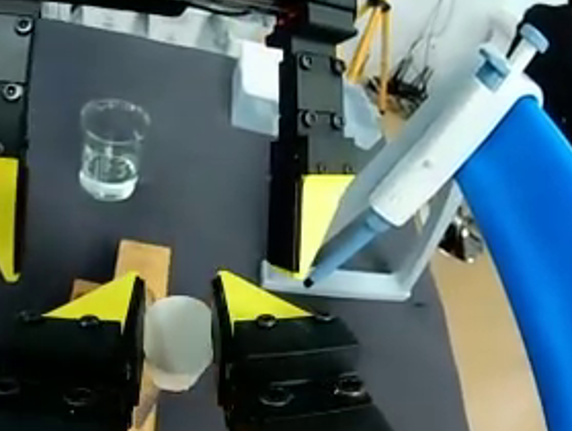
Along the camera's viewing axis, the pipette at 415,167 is 25.1 cm out.
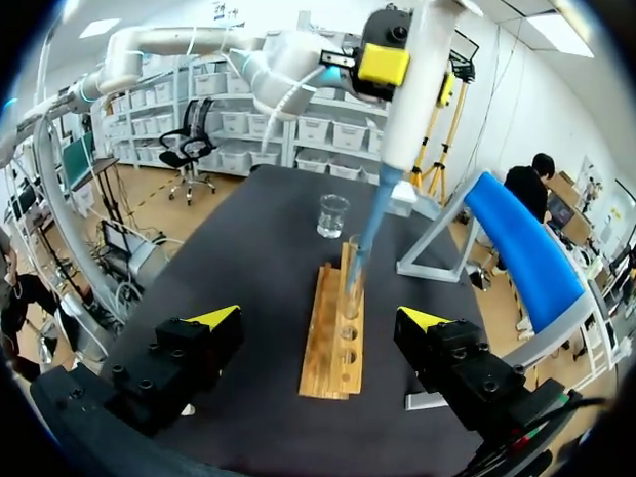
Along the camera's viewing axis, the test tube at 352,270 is 20.9 cm out.
